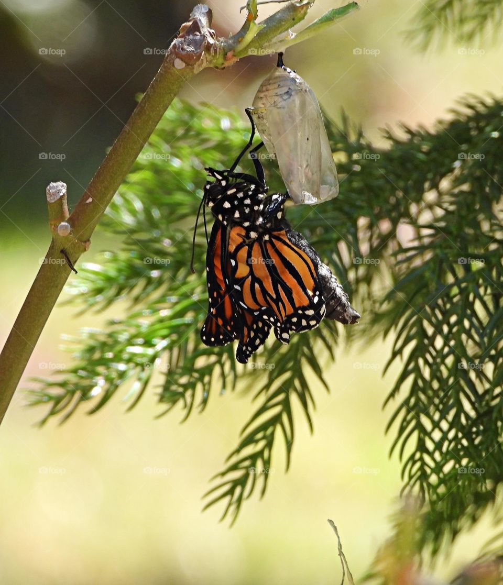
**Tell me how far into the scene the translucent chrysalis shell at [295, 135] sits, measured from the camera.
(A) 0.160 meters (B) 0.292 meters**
(A) 0.160 meters

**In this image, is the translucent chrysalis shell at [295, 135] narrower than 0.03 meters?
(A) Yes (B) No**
(A) Yes

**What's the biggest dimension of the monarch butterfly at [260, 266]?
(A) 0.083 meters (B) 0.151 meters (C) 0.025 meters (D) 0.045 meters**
(D) 0.045 meters

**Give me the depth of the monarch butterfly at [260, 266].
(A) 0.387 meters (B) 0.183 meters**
(B) 0.183 meters

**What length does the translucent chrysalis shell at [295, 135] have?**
0.027 meters

